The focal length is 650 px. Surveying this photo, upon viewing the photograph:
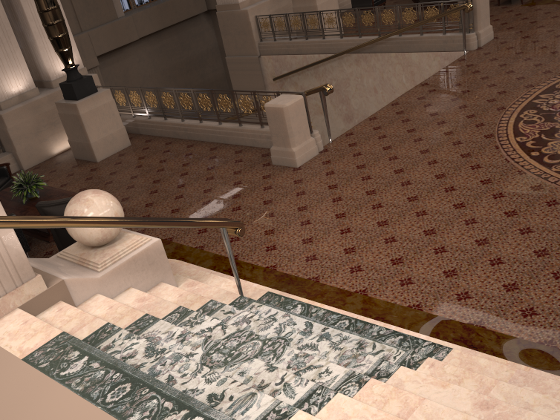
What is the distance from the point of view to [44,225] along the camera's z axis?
13.5ft

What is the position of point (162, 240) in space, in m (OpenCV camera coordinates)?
(-1.35, 0.35, 7.51)

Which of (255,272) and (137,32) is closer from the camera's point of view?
(255,272)

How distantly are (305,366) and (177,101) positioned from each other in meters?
7.24

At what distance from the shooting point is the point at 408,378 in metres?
3.93

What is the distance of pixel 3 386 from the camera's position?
384 cm

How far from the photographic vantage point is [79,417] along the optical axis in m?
3.43

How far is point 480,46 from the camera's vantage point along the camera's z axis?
11.6 meters

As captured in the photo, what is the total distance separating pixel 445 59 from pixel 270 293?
7.58 metres

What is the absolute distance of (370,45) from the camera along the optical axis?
505 inches

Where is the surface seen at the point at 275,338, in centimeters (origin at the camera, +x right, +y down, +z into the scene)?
(-3, 91, 459)

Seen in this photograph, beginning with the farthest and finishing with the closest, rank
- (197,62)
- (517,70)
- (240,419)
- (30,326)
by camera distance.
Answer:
1. (197,62)
2. (517,70)
3. (30,326)
4. (240,419)

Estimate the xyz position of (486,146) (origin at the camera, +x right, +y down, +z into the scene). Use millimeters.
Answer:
(2404, -723, 7900)

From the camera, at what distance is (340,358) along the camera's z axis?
13.9 ft

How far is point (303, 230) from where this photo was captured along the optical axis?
698cm

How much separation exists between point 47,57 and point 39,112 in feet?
3.29

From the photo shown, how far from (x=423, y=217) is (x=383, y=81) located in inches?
266

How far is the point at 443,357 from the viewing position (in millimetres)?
4489

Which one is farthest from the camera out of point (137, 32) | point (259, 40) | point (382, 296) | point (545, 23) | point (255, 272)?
point (137, 32)

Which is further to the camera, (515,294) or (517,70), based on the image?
(517,70)

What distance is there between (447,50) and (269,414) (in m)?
9.72

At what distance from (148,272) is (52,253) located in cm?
279

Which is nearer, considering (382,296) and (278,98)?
(382,296)
